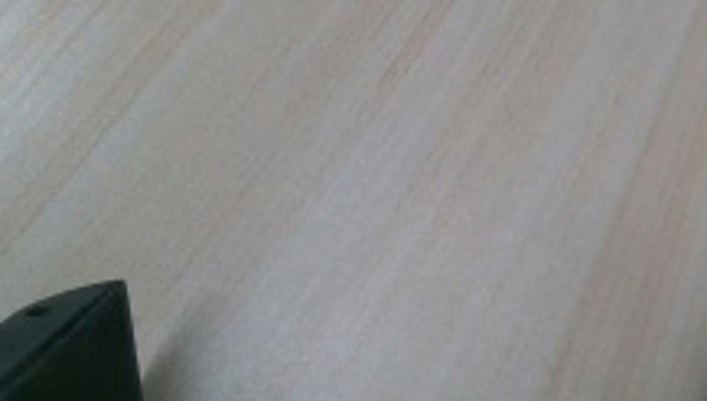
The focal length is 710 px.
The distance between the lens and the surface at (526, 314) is 10.5cm.
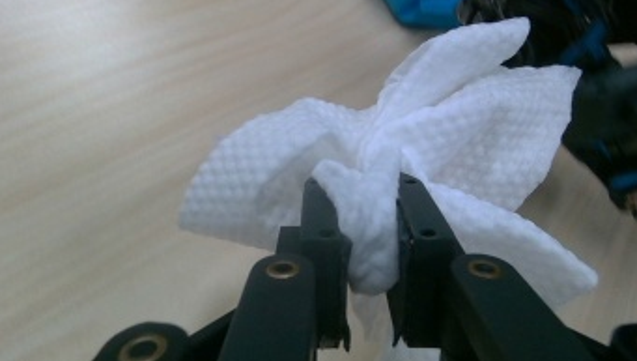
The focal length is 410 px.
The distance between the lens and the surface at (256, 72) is 25.7cm.
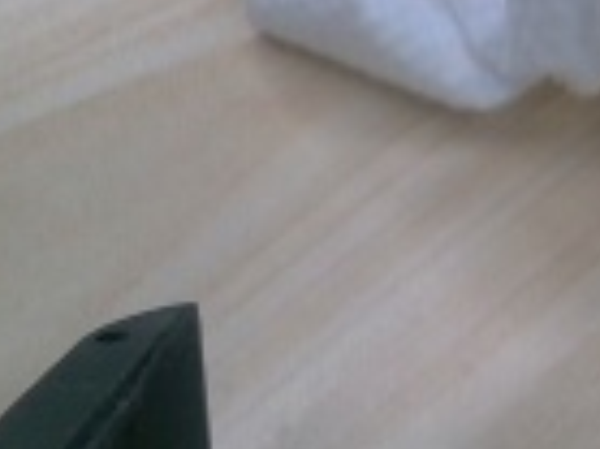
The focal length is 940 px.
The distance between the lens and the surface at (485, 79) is 14.9cm.
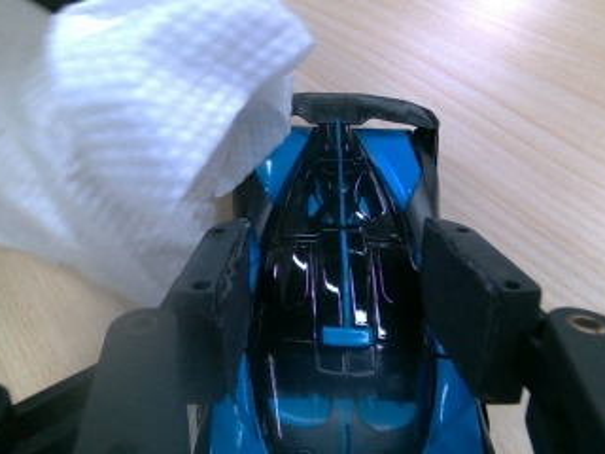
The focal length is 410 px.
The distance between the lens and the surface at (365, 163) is 11.4cm.
